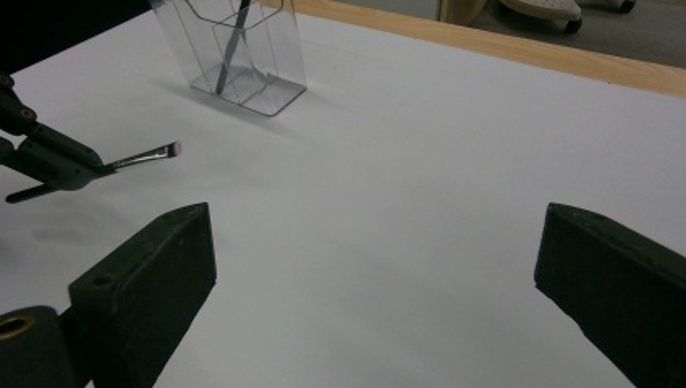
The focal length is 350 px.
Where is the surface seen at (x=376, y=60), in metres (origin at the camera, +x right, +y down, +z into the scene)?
(0.037, -0.147, 0.386)

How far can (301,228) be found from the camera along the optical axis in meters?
0.25

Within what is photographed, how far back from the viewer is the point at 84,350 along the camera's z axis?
55 millimetres

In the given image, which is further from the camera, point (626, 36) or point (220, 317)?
point (626, 36)

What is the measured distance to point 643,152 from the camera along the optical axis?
0.27m

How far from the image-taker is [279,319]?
20.5 cm

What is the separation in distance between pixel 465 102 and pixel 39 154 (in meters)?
0.32

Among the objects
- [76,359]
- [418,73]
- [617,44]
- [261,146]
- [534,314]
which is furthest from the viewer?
[617,44]

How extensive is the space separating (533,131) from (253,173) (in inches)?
9.23

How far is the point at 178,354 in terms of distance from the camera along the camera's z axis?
0.640ft

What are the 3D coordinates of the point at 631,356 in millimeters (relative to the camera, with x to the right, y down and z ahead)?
(56, 32, 68)

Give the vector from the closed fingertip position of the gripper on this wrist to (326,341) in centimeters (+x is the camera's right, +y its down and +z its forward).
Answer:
(-1.8, 7.6, 8.2)

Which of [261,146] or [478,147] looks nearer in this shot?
[478,147]

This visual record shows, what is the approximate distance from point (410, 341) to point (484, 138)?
18.2 centimetres

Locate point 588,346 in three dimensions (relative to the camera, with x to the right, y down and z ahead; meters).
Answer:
(0.128, 0.080, 0.182)

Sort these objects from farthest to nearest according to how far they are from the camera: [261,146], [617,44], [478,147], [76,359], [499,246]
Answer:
[617,44] → [261,146] → [478,147] → [499,246] → [76,359]

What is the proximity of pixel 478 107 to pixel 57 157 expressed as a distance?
1.054 feet

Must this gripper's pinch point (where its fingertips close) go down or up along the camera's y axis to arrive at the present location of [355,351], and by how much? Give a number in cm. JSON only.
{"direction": "down", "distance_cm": 7.9}

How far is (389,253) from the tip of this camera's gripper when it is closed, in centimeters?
12.2

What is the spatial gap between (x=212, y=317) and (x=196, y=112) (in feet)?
0.72

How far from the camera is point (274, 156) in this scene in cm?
29.7

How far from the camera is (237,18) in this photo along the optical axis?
1.010 feet

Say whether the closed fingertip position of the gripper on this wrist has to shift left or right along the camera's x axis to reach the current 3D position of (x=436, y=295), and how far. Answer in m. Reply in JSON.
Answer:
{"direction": "right", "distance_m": 0.046}

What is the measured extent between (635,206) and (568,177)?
0.142 feet

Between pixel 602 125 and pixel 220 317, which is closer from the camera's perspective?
pixel 220 317

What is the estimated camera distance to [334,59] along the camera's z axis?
0.40m

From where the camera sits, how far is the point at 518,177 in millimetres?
262
